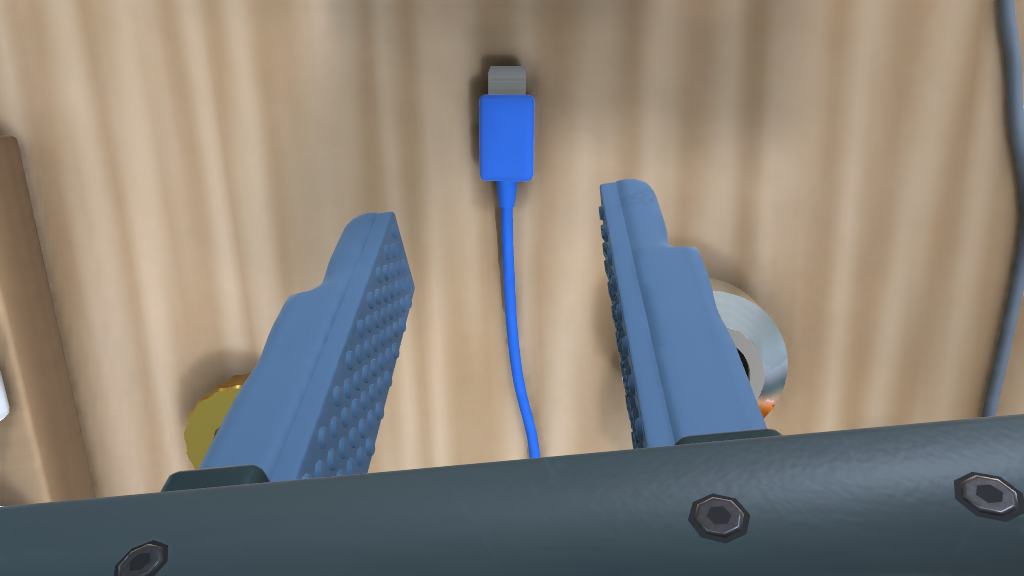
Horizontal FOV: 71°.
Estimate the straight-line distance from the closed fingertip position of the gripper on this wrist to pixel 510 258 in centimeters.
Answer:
9.6

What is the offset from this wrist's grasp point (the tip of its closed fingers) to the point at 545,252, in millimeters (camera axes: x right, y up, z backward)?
(14, 2, -101)

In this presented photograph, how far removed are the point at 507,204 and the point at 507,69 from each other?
0.044m

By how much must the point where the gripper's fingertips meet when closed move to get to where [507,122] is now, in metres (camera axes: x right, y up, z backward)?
(0.000, 0.043, -0.081)

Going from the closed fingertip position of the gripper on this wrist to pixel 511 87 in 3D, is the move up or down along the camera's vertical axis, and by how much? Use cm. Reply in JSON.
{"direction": "up", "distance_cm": 5.5}

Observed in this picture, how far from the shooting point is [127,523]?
0.068m

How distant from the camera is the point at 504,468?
0.217 feet

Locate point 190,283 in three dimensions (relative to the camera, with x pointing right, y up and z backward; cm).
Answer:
(-12.0, 0.2, -26.6)

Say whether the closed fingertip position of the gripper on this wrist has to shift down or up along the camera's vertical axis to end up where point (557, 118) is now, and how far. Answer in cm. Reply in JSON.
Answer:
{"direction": "up", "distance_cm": 4.7}

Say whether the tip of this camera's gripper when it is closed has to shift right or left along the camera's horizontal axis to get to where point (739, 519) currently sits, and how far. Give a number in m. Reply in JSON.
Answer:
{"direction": "right", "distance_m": 0.020}

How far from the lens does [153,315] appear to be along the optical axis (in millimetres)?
270

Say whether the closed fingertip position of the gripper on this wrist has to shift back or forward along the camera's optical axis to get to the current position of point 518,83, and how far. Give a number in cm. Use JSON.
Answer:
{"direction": "forward", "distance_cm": 8.0}

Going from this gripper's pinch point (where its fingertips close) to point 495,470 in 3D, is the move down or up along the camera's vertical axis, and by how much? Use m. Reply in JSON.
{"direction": "down", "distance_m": 0.028}

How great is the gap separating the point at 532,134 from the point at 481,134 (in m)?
0.017

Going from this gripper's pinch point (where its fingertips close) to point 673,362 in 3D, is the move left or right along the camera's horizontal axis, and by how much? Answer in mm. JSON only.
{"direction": "right", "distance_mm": 23}

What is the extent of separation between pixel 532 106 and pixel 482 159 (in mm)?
24

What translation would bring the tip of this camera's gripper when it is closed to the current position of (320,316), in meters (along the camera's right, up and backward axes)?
(-0.029, -0.015, 0.036)

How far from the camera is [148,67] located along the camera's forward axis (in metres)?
0.247

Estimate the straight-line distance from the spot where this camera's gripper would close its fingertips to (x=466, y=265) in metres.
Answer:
0.105

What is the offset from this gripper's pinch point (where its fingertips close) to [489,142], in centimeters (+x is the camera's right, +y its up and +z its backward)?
(-0.5, 3.7, -8.3)
